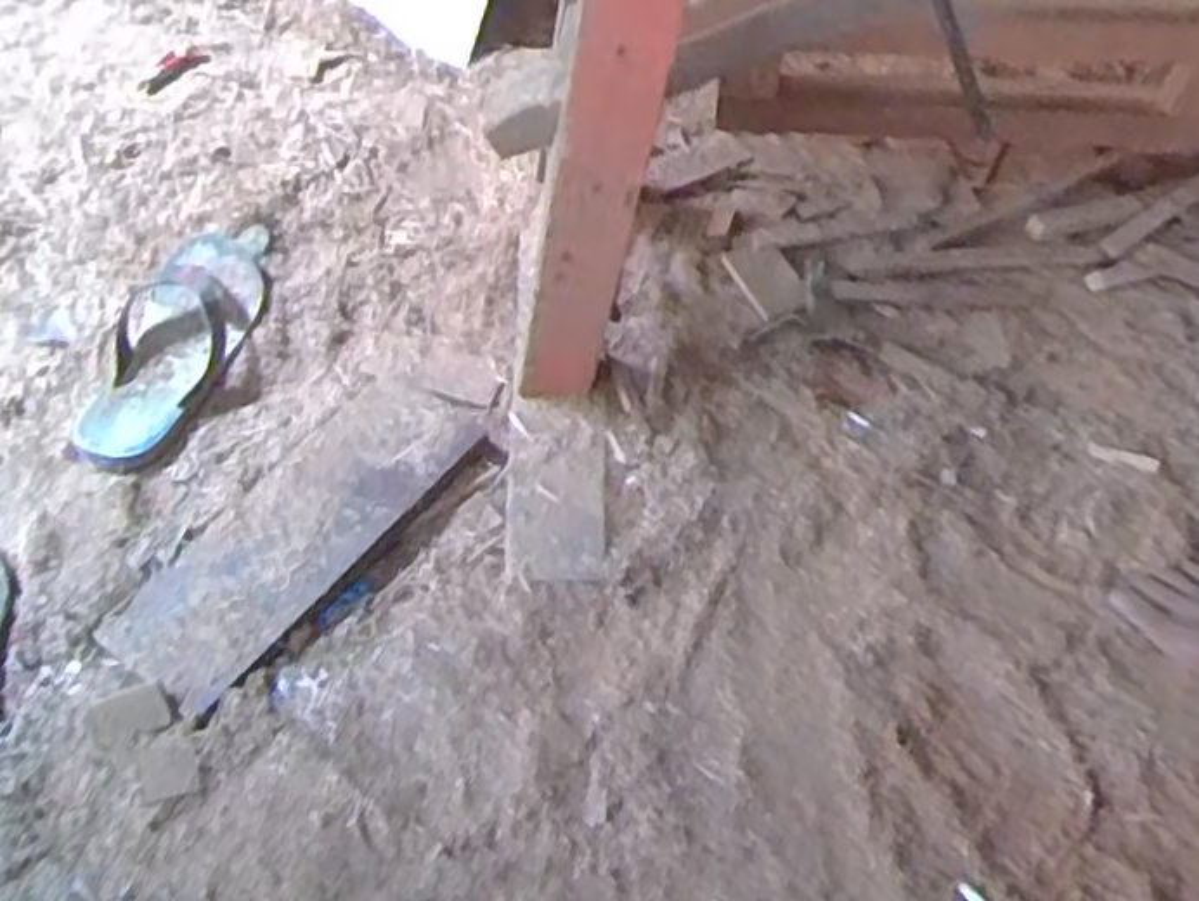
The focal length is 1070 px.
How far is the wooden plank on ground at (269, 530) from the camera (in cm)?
90.7
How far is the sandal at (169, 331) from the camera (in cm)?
102.0
